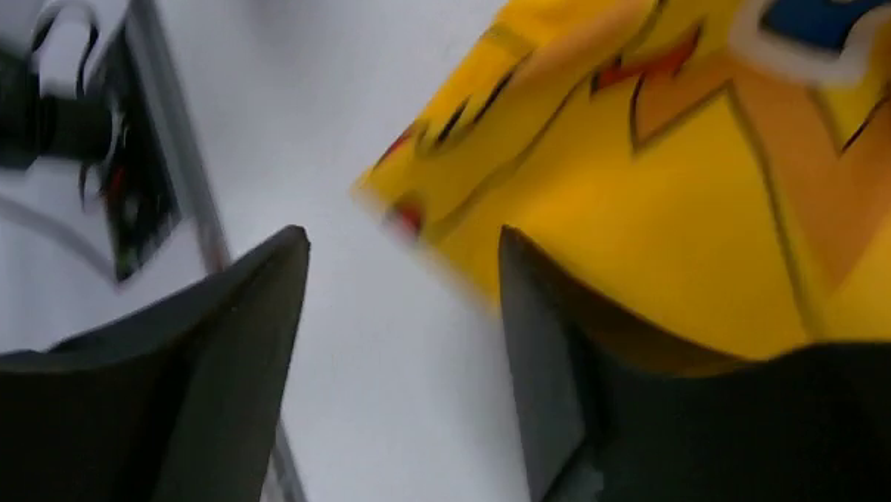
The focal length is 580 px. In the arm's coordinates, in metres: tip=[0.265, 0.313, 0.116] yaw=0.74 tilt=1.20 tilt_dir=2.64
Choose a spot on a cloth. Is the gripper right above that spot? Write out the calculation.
Cloth: pixel (702, 161)
Spot straight below the gripper: (576, 256)
Error right in the image ≈ 0.053 m
Error up in the image ≈ 0.027 m
Image right, in the arm's axes = (cos(yaw), sin(yaw)) = (cos(0.74), sin(0.74)) = (0.738, 0.674)
Image up, in the arm's axes = (-sin(yaw), cos(yaw)) = (-0.674, 0.738)
Move = error right * image right + error up * image up = 0.053 * (0.738, 0.674) + 0.027 * (-0.674, 0.738) = (0.021, 0.056) m
New position = tip + move = (0.265, 0.313) + (0.021, 0.056) = (0.286, 0.369) m
Distance to move = sqrt(0.021^2 + 0.056^2) = 0.060 m
Lined up (within 0.02 m)? 0.060 >= 0.02, so no
